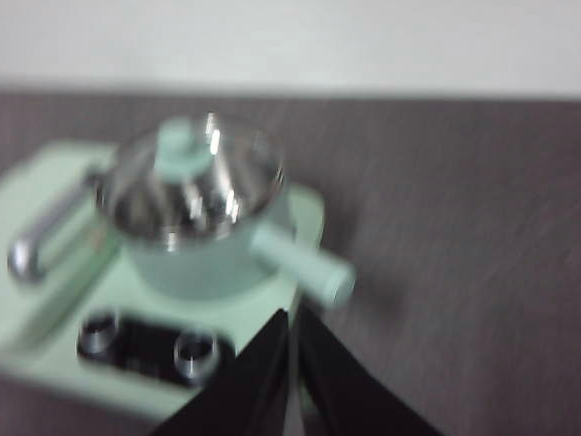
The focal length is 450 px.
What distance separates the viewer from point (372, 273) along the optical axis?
46.2 cm

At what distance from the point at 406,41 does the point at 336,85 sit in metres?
0.131

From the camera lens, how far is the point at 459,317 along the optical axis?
1.359ft

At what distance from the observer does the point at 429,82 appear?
0.697 m

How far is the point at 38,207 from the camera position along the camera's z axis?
1.509ft

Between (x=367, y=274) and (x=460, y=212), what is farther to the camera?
(x=460, y=212)

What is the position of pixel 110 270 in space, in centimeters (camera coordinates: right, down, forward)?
(-17.1, 5.0, 43.4)

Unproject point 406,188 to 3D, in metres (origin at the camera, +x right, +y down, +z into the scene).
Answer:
(0.141, -0.036, 0.548)

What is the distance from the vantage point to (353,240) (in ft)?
1.630

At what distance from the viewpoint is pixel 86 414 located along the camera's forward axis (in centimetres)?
38.9

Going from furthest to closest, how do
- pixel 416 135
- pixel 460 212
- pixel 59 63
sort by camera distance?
pixel 59 63 → pixel 416 135 → pixel 460 212

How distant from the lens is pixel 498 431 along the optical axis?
0.342 metres

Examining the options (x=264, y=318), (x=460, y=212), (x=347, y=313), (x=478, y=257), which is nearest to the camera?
(x=264, y=318)

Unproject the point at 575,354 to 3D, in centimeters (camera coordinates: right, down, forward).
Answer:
(23.7, 11.3, 37.8)

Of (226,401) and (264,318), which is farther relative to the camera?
(264,318)

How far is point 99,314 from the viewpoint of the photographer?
37.2 cm

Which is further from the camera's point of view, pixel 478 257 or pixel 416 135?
pixel 416 135

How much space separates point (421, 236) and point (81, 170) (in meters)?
0.379

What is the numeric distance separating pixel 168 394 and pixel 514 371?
27.6 cm

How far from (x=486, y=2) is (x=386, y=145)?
228 mm

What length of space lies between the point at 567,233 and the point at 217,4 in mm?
581

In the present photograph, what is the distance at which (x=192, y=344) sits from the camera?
1.124ft

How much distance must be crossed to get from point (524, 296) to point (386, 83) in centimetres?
41.7
